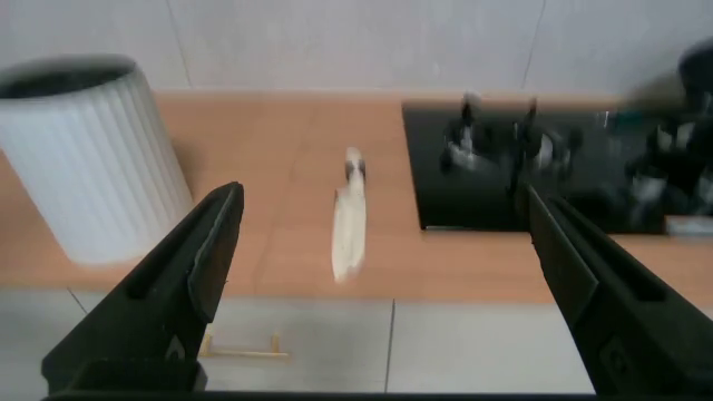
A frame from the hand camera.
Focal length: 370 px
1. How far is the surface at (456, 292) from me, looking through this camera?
41.5 cm
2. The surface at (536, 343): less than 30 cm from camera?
No
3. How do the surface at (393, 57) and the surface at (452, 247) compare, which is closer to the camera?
The surface at (452, 247)
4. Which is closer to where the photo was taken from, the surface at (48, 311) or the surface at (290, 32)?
The surface at (48, 311)
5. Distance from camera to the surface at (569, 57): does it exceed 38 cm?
Yes
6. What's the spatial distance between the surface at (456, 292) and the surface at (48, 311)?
53.3 cm
